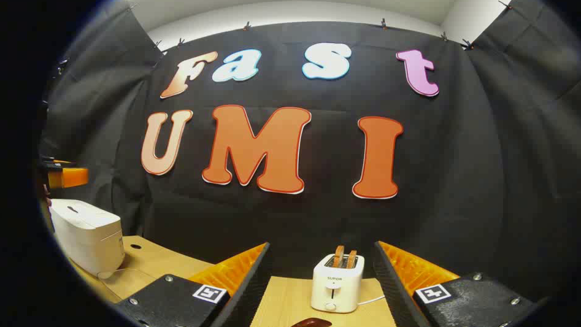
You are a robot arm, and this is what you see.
what depth is the toaster located at (336, 283) at
=> ~36.4 cm
Does the gap between the lens and pixel (212, 261) exceed 50 cm? True or false?
=> true
depth from camera for pixel (280, 302)
=> ~42.4 cm
Relative to the camera, is pixel (461, 93) farther off than pixel (466, 205)? True or false?
=> true
How far back from the lens is pixel (343, 92)?
=> ~65.5 cm
Under 27 cm from the camera, pixel (457, 189)? True or false?
=> false
